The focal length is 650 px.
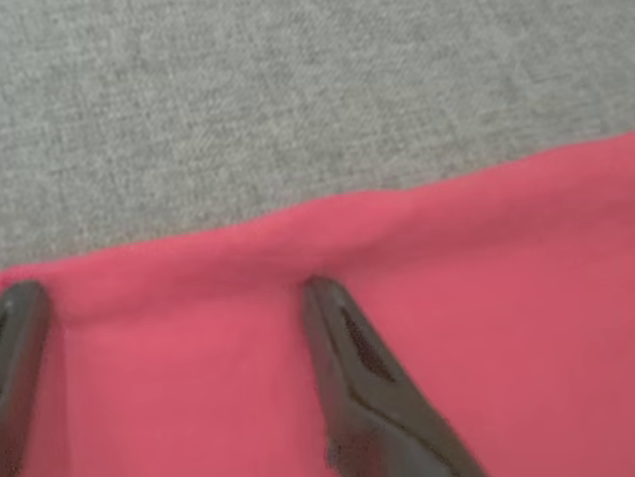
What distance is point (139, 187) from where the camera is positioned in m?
0.102

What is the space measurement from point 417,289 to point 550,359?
0.023 meters

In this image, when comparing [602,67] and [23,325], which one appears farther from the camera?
[602,67]

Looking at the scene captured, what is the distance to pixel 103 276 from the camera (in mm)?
96

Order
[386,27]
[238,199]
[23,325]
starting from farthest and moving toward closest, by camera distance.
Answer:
[386,27]
[238,199]
[23,325]

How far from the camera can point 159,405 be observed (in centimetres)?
9.4

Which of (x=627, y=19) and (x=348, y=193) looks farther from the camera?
(x=627, y=19)

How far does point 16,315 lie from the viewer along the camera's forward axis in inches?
3.30

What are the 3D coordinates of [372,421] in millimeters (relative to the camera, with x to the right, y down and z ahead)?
(6, 22, 79)

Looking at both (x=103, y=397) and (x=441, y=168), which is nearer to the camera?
(x=103, y=397)

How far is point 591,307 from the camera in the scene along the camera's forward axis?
0.118 meters

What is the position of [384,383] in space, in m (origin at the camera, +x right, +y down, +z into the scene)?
(0.008, 0.018, 0.084)

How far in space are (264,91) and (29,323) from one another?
0.188 feet

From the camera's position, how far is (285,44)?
4.75 inches

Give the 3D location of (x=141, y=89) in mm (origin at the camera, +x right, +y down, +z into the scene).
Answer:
(-30, -26, 109)

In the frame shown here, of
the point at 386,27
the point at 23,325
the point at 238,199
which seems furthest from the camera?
the point at 386,27

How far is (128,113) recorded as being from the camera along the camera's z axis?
107 millimetres

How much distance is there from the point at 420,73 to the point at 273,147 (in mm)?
32

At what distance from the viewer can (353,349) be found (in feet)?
0.294

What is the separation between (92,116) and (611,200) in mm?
91

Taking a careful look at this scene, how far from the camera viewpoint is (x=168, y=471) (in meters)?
0.091

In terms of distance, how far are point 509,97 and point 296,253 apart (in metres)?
0.052
